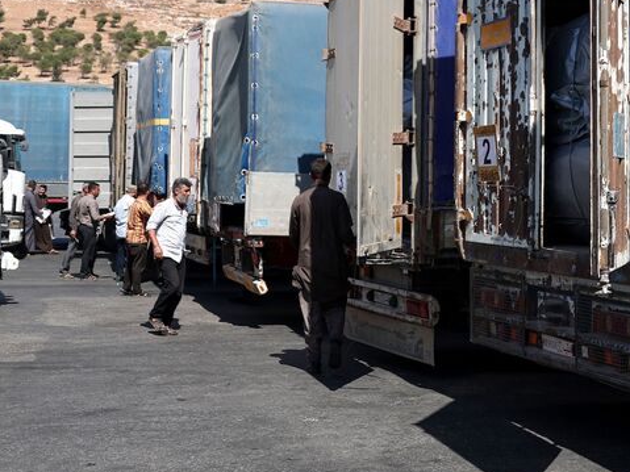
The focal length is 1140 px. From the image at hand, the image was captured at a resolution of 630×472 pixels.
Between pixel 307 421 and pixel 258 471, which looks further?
pixel 307 421

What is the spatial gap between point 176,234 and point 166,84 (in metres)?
6.12

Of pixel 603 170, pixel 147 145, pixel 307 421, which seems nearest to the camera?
pixel 603 170

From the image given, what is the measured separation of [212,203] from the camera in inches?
559

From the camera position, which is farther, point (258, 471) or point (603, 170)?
point (258, 471)

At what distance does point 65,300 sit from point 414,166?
8.23 metres

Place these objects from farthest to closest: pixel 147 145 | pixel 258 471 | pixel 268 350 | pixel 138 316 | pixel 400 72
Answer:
pixel 147 145 > pixel 138 316 > pixel 268 350 > pixel 400 72 > pixel 258 471

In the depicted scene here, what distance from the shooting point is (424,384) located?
9131 millimetres

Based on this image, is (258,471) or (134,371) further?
(134,371)

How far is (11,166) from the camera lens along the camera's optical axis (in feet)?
56.0

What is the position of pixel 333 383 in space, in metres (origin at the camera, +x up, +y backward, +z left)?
(-1.17, -9.26, -0.16)

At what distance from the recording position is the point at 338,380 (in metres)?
9.38

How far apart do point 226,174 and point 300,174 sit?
1.16 metres

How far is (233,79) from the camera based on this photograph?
1356cm

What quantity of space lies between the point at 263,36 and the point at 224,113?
1.37 meters

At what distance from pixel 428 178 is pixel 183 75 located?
27.6 ft

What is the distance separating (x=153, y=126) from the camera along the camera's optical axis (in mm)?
18666

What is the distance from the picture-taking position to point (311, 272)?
30.5ft

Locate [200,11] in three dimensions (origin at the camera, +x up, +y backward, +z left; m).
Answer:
(13.19, -67.59, 6.62)

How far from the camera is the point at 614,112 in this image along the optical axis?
548 cm

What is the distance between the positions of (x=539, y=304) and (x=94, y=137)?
19.7 m

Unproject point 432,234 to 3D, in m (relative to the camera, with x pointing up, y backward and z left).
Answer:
(0.01, -8.89, -0.92)

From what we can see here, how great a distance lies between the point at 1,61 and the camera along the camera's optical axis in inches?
2274
